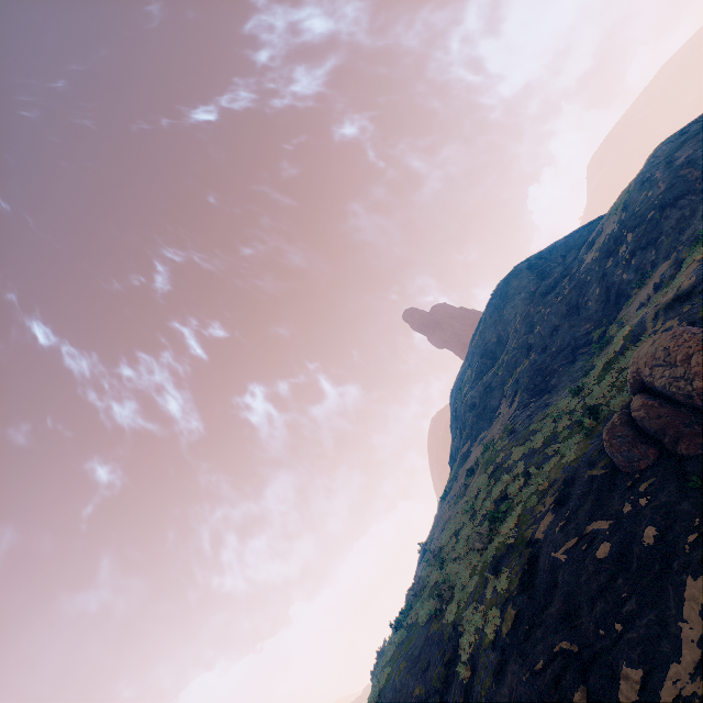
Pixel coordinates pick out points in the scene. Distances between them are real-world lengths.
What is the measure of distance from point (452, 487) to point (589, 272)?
73.2ft

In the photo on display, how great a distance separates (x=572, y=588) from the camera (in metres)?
8.76

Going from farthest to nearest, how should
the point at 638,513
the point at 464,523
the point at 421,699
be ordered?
the point at 464,523 → the point at 421,699 → the point at 638,513

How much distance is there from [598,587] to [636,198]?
30.1 meters

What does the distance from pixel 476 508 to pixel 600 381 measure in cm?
853

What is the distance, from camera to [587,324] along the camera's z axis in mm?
26469

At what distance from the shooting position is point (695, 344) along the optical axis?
29.9ft

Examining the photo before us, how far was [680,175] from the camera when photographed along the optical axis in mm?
23250

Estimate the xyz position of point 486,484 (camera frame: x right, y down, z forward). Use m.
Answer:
(7.05, 6.99, 18.41)

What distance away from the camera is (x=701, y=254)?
14891 millimetres

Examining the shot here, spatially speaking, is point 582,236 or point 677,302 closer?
point 677,302

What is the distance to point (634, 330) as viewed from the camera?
15.9m

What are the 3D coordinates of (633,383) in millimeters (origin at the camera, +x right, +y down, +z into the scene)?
(8786, 1010, 10961)

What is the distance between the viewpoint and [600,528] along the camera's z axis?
30.5ft

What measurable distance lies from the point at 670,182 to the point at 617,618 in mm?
28364

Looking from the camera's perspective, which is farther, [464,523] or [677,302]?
[464,523]

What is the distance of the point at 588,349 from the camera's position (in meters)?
24.1

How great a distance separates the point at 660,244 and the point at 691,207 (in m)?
2.38

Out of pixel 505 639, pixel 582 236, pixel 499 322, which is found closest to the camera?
pixel 505 639

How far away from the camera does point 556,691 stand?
298 inches

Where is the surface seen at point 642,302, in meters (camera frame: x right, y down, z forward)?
(16.72, -2.81, 20.23)

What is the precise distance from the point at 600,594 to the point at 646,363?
660 centimetres

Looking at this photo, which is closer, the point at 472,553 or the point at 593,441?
the point at 593,441
